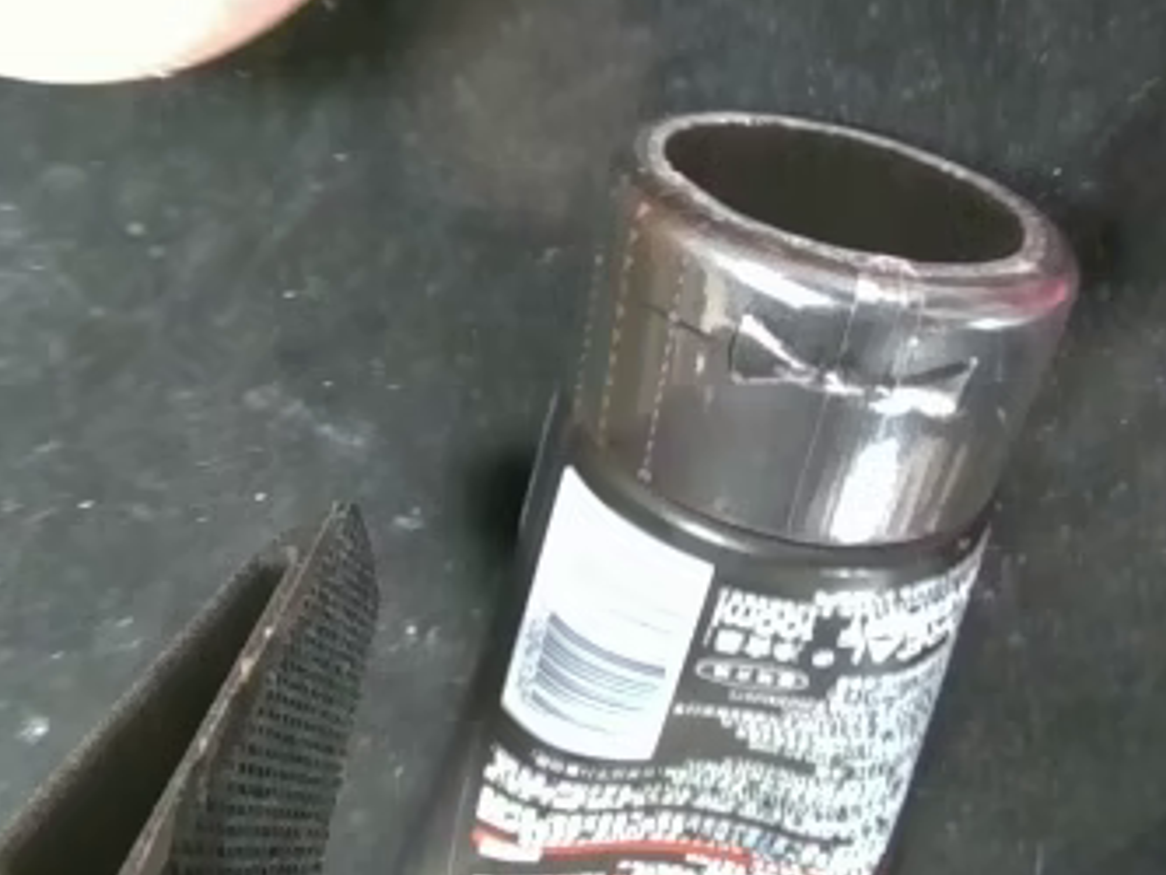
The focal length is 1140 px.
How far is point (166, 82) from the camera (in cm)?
12.6
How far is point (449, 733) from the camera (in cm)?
16.3
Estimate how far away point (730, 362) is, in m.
0.097
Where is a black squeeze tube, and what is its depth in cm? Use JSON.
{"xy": [835, 281], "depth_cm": 9.3}
